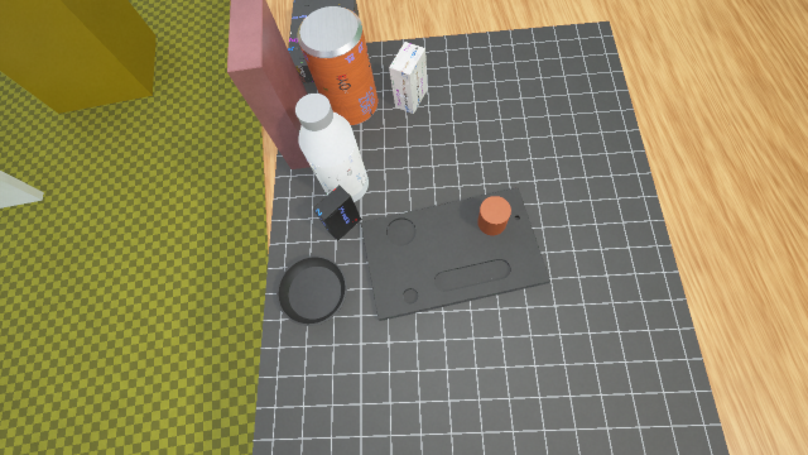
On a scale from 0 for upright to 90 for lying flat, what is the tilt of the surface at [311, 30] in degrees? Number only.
90
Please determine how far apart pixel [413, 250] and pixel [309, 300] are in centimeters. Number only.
12.0
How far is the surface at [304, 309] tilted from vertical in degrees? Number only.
89
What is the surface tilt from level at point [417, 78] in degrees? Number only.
90
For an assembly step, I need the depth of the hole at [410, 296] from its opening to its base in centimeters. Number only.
0.5
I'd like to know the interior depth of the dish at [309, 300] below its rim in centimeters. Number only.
1.2
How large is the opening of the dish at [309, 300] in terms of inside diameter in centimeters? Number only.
6.9
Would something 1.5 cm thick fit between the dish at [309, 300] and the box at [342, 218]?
yes
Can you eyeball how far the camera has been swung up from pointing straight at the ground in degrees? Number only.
22
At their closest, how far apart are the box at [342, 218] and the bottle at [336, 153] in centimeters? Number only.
0.8
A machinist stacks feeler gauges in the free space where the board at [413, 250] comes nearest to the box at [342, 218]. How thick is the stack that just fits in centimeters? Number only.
0.5
